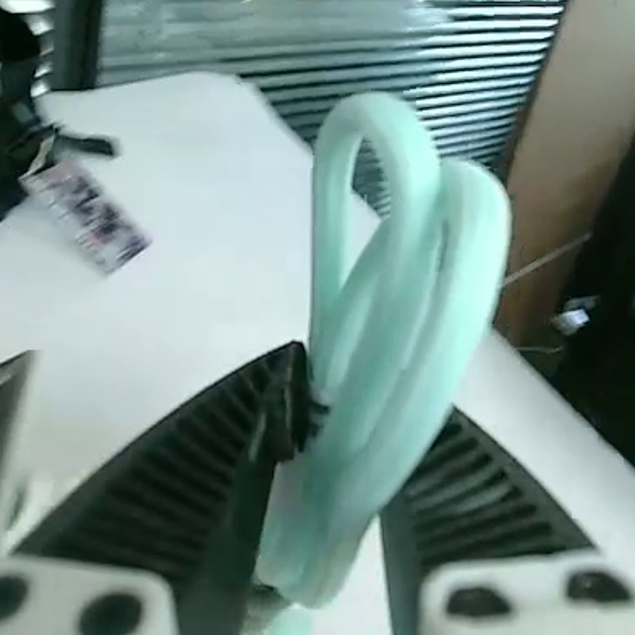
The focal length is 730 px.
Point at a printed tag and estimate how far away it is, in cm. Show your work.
Pixel: (96, 222)
Endpoints: (46, 171), (130, 258)
Span in the image = √((130 − 46)² + (258 − 171)²) = 121 px
True span ≈ 9.4 cm
Distance = focal length × true span / span in the image = 730 × 9.4 / 121 = 56.7 cm
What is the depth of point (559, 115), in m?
1.156
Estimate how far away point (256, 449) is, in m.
0.107
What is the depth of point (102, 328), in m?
0.526
